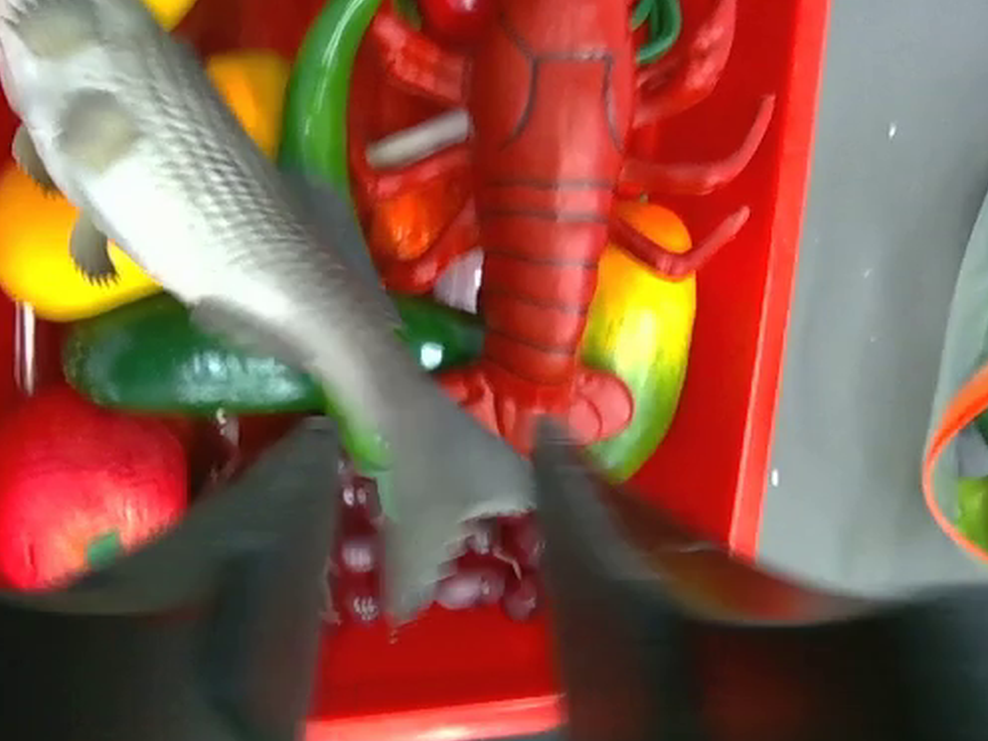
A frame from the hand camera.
Which way does the grey fish travel if it's shoved outward, away from the photo's middle, right or left?
=> Left.
Hit the grey fish sideways toward the farthest side edge of the frame. Which way is that, left or right?
=> Right.
